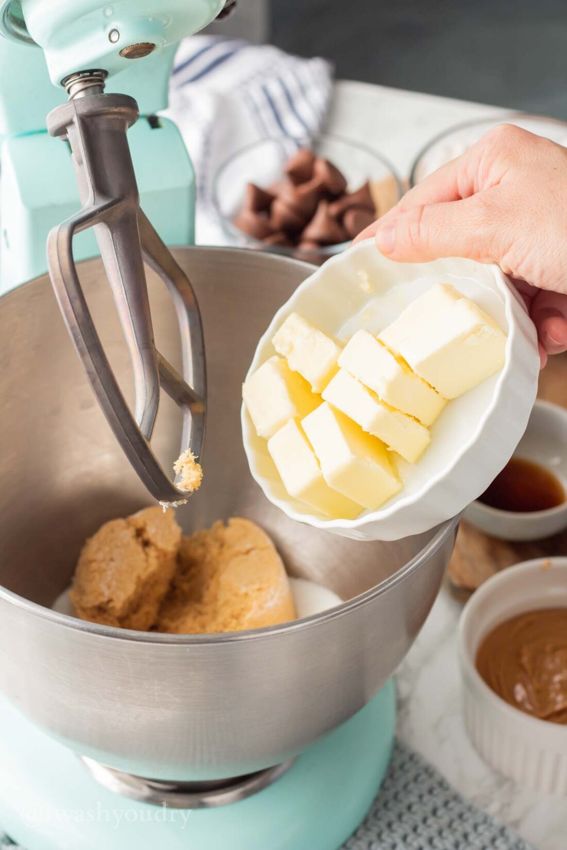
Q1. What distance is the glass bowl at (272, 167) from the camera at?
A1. roughly 866 millimeters

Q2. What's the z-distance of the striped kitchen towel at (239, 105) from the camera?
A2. roughly 884 millimeters

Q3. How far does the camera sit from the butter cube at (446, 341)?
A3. roughly 497 millimeters

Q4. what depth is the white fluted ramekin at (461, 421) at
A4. roughly 511 millimeters

